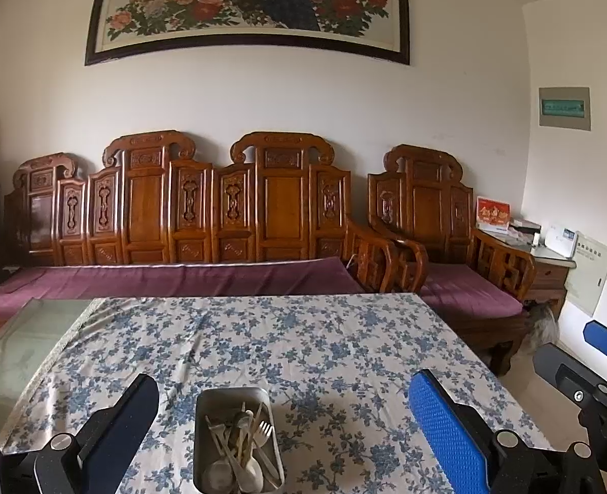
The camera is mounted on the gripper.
[INFO] the armchair depth value: 66.8 inches
[INFO] pixel of the floral tablecloth: <325, 348>
[INFO] carved wooden sofa in view: yes
